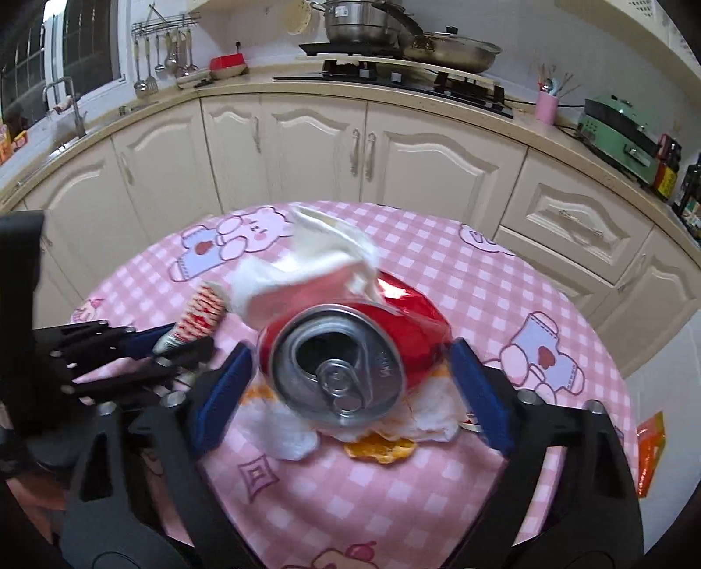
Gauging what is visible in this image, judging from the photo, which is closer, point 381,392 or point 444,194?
point 381,392

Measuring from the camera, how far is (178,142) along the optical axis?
2.888 ft

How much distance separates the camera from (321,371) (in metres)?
0.09

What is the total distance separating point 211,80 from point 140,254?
1504 mm

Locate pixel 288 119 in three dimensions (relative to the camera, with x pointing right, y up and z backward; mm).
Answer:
(-200, 469, -739)

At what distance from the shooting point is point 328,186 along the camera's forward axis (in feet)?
2.72

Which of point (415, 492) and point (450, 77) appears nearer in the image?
point (415, 492)

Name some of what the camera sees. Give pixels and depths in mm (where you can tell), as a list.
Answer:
- crushed red can (346, 349): 92 mm
- orange package (651, 454)
- white-and-orange wrapper (377, 447): 123 mm
- crumpled white paper cup (315, 266)

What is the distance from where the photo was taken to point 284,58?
1.12 meters

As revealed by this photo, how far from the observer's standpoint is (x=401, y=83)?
612 millimetres

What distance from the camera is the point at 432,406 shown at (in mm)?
115

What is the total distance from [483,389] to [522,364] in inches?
5.09

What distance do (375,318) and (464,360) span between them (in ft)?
0.13

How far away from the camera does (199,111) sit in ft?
2.92

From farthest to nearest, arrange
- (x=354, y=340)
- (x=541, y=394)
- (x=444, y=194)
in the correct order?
(x=444, y=194), (x=541, y=394), (x=354, y=340)

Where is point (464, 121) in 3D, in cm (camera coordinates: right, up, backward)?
(25.2, 33.2, -50.6)

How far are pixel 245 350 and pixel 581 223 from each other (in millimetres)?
713

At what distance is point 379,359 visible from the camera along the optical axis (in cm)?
9.1
